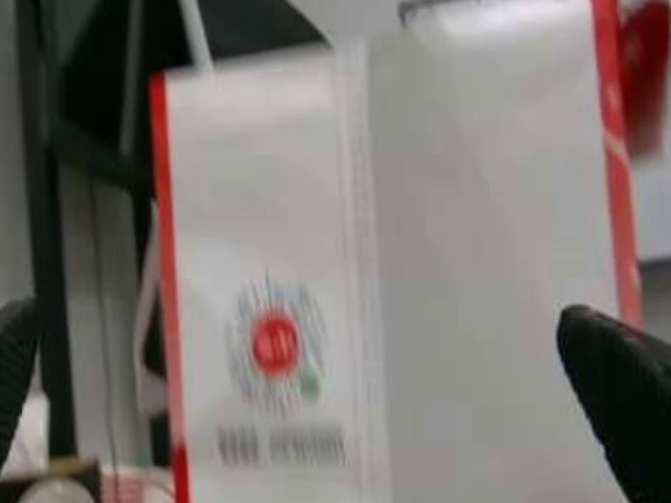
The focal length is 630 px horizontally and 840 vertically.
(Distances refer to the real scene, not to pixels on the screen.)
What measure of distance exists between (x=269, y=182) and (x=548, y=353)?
12.3 cm

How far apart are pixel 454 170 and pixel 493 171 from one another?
14 mm

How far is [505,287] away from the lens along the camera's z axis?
0.249m

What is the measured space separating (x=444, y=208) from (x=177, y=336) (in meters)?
0.125

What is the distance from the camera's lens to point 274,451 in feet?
0.899

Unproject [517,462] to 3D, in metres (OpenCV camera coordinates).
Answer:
(0.067, 0.060, 0.246)

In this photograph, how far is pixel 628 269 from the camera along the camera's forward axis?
0.237 metres

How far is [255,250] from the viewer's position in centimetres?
28.0

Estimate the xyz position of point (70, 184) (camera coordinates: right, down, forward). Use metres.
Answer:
(-0.463, -0.088, 1.060)

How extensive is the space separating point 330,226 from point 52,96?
688 millimetres

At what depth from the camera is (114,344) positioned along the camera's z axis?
1206 millimetres

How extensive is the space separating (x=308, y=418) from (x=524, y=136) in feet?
0.395

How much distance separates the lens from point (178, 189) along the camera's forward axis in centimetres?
28.5

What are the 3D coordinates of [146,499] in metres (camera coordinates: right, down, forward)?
(-0.260, 0.257, 0.831)

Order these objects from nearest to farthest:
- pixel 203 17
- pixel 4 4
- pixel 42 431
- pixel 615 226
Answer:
1. pixel 615 226
2. pixel 42 431
3. pixel 4 4
4. pixel 203 17

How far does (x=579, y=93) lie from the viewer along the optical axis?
242mm

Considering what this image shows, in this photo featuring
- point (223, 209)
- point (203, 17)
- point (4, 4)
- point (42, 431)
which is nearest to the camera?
point (223, 209)

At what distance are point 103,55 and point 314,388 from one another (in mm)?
862

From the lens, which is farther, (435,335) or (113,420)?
(113,420)

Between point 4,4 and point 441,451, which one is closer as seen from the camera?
point 441,451

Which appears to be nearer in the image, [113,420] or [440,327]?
[440,327]

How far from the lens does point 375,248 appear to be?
270 mm

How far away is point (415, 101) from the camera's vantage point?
263mm
